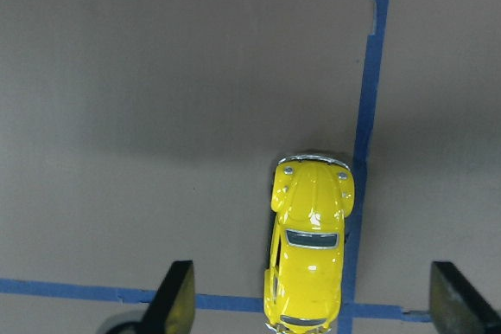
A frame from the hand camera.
Operator: What's the approach distance from the fingertips to the yellow beetle car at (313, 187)?
(A) 14 centimeters (B) 63 centimeters (C) 7 centimeters (D) 30 centimeters
Robot: C
